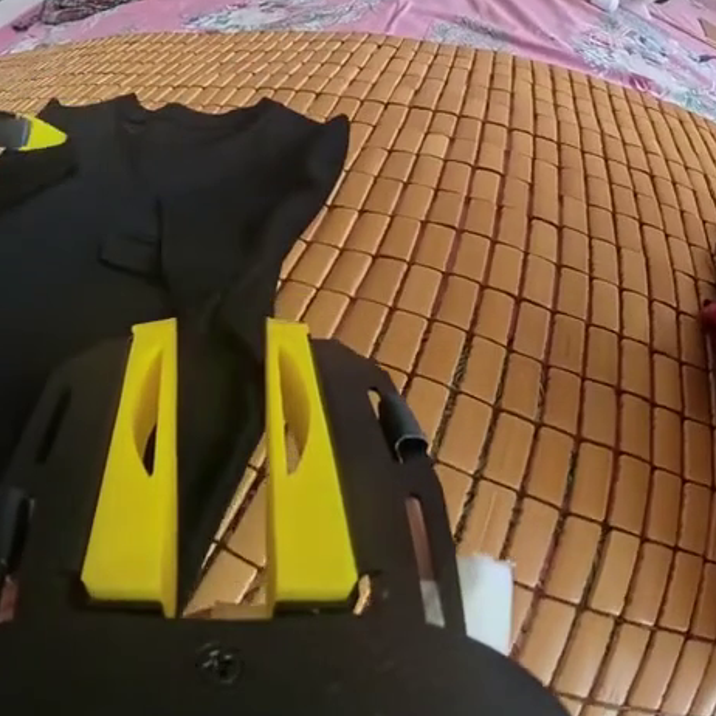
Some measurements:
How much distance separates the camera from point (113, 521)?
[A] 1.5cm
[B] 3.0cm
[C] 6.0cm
C
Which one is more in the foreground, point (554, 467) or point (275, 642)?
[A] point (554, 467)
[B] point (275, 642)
B
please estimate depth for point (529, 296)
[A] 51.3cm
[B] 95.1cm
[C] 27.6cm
C
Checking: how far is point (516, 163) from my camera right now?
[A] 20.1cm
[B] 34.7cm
B
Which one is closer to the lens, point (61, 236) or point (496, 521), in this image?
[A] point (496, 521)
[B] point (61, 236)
A
